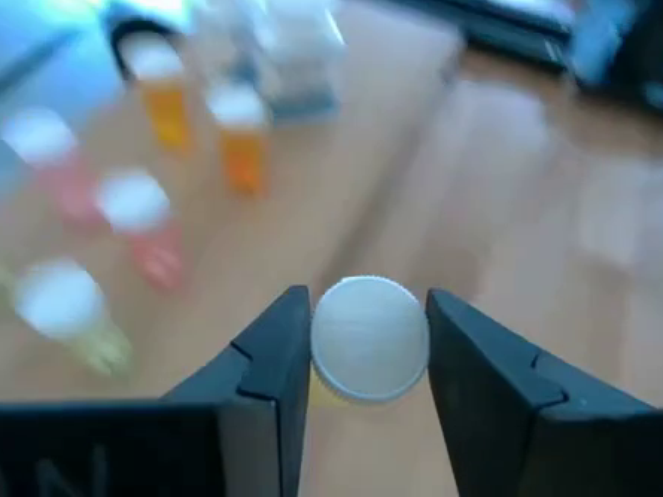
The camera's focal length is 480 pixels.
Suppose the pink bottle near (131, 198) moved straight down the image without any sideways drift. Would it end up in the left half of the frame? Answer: Yes
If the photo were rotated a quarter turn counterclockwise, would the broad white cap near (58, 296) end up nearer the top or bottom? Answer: Bottom
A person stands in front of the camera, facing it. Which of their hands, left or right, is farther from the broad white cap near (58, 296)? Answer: Left
